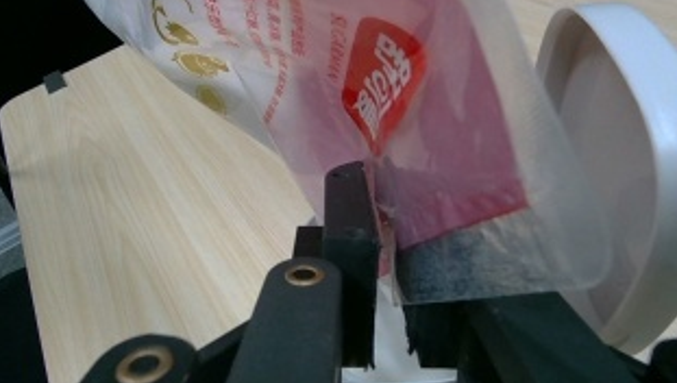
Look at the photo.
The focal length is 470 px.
Of the spot at column 157, row 320 and the spot at column 190, row 203, nearest the camera position is the spot at column 157, row 320.
Measured from the camera, the spot at column 38, row 236 is 0.36 m away.
Between the spot at column 149, row 107 and the spot at column 157, row 320, the distance is 0.24 m.
As the crow flies, the spot at column 331, row 159 to the spot at column 99, row 290 is 0.26 m.
In this image, the depth of the spot at column 331, row 159 is roughly 0.12 m.
The photo places the spot at column 606, row 120 at a depth of 0.12 m.
In terms of distance to the camera, between the spot at column 149, row 107 and the spot at column 99, row 290 the larger belongs to the spot at column 149, row 107.
